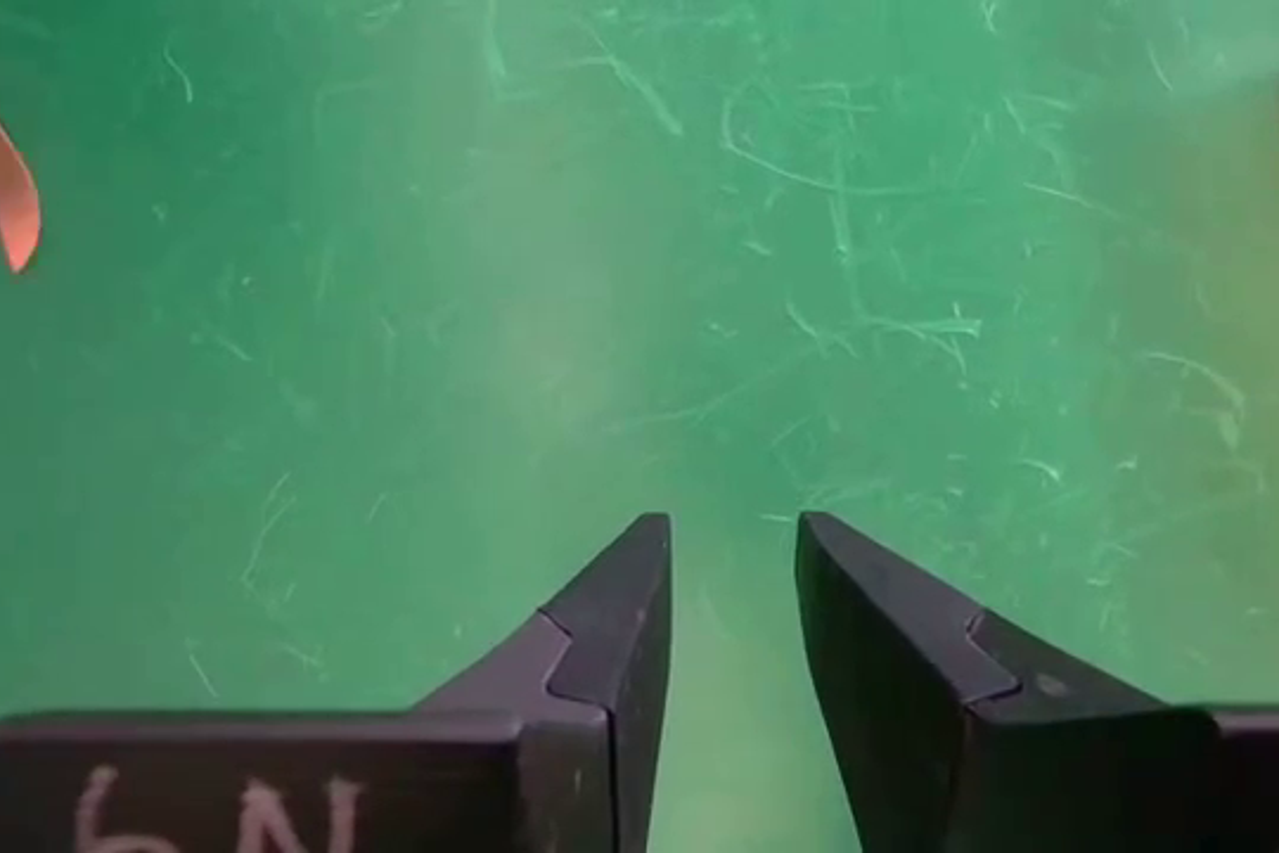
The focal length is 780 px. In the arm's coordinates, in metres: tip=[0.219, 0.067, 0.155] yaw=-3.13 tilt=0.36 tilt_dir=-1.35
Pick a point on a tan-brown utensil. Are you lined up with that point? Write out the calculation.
Tan-brown utensil: pixel (5, 178)
Where the gripper would land: (747, 476)
Gap right in the image: about -0.264 m
Gap up in the image: about 0.104 m
Image right, in the arm's axes = (cos(yaw), sin(yaw)) = (cos(-3.13), sin(-3.13)) = (-1.000, -0.012)
Image up, in the arm's axes = (-sin(yaw), cos(yaw)) = (0.012, -1.000)
Move = gap right * image right + gap up * image up = -0.264 * (-1.000, -0.012) + 0.104 * (0.012, -1.000) = (0.265, -0.101) m
Target = tip + move = (0.219, 0.067) + (0.265, -0.101) = (0.484, -0.034) m
Length of the move = sqrt(0.265^2 + (-0.101)^2) = 0.284 m
Lined up (within 0.02 m)? 0.284 >= 0.02, so no
